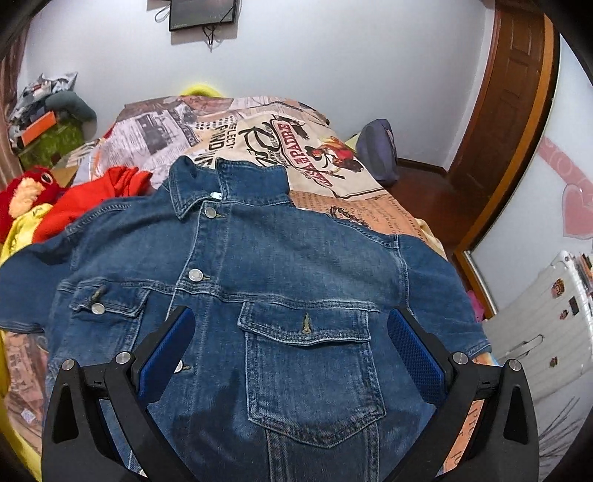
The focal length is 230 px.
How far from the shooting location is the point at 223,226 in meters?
0.29

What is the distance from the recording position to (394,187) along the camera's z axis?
4.677 feet

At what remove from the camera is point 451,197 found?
150.9 cm

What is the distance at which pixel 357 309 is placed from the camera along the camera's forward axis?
23.1 centimetres

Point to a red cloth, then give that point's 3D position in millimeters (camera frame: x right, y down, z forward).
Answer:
[95, 200], at (-355, -81, 301)

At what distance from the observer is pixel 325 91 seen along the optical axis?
1222 millimetres

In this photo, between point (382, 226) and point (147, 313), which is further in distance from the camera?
point (382, 226)

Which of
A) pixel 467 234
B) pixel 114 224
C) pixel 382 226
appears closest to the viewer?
pixel 114 224

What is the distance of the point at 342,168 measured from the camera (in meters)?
0.52

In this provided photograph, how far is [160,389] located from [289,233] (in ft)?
0.80

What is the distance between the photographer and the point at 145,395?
52 mm

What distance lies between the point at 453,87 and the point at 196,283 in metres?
2.10

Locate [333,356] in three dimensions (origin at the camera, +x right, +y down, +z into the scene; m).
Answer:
(0.041, 0.102, 0.188)

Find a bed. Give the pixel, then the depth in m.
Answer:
(356,185), 0.472 m

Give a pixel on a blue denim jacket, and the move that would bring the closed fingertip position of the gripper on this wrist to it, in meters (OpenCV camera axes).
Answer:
[260, 281], offset (-0.032, 0.003, 0.114)

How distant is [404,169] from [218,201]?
1836 mm

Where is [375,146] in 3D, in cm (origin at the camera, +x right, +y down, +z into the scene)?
(55.9, -63.3, 130.0)

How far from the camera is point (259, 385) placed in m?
0.15

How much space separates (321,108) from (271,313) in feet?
4.88

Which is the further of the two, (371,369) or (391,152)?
(391,152)
